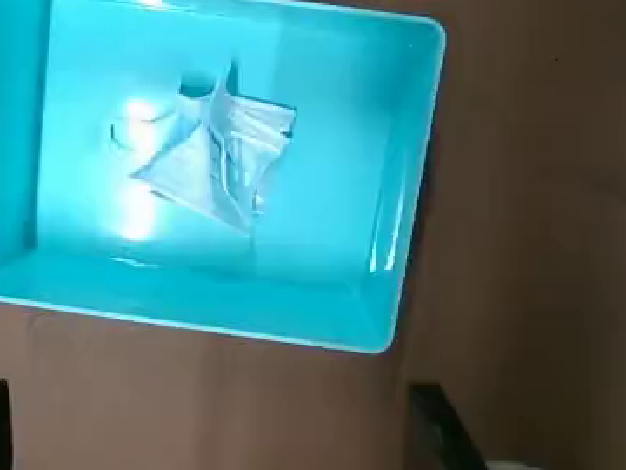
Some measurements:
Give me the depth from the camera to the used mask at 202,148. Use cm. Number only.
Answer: 50.6
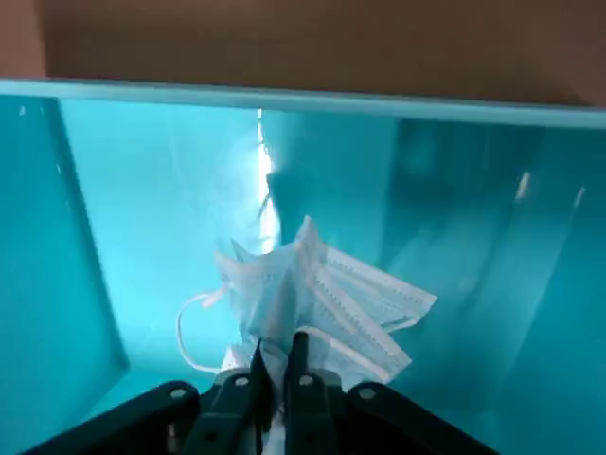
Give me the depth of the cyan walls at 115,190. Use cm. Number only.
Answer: 23.0
